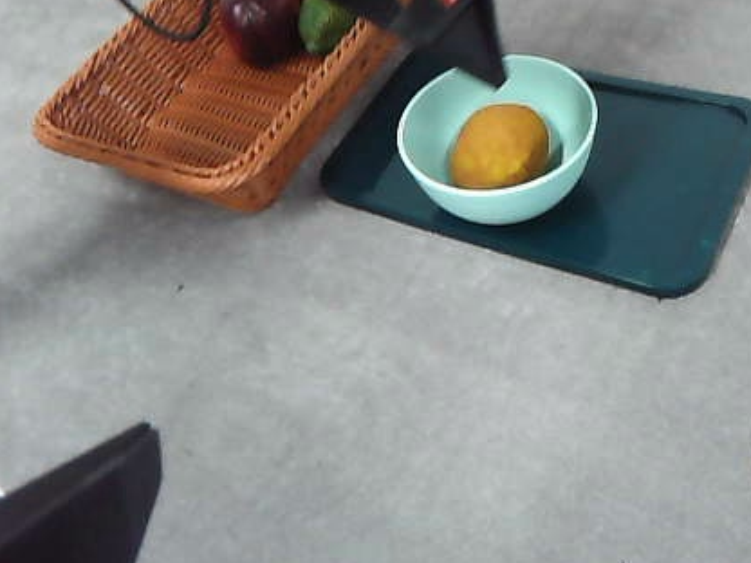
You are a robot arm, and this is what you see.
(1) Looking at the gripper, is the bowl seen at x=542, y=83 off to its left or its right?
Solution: right
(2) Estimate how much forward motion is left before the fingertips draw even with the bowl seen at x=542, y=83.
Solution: 41.5 cm
